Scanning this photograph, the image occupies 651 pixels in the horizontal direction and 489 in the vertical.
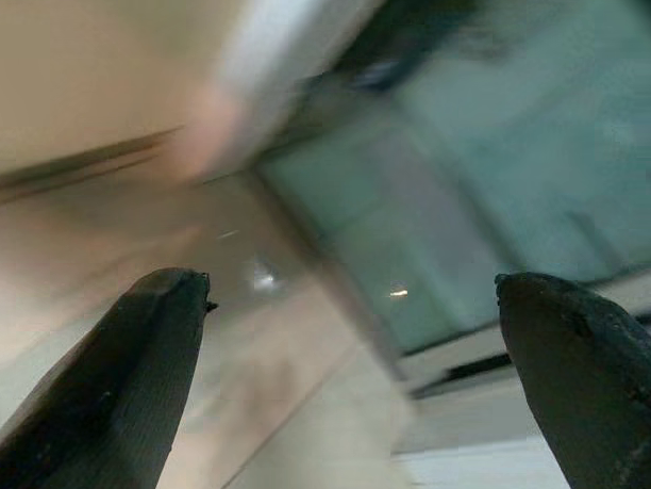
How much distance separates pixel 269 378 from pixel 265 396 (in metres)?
0.034

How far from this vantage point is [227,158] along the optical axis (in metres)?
0.862

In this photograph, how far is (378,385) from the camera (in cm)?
91.9

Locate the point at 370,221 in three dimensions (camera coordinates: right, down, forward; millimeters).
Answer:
(82, -43, 792)

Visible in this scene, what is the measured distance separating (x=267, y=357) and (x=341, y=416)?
197 mm

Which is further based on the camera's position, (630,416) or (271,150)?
(271,150)

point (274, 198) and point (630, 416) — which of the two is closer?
point (630, 416)

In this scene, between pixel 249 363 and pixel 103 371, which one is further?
pixel 249 363

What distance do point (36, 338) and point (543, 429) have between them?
76.8 centimetres

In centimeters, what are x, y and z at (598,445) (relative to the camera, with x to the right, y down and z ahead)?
(4.3, 3.2, 6.8)

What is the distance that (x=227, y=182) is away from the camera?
3.080 ft

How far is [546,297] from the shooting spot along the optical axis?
81 mm

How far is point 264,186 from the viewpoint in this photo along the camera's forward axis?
0.882 m

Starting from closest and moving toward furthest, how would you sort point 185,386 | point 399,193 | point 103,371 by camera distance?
point 103,371
point 185,386
point 399,193

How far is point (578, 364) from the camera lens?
0.072 m

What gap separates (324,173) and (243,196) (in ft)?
0.743

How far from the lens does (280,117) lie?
0.804 m

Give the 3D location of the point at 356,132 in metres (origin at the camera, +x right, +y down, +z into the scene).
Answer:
(0.055, -0.198, 0.764)

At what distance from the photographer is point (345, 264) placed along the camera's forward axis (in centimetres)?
83.7

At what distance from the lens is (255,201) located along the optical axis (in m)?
0.949

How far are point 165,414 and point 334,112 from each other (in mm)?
744

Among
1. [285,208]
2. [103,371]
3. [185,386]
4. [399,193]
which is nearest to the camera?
[103,371]

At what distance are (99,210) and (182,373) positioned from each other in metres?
0.814
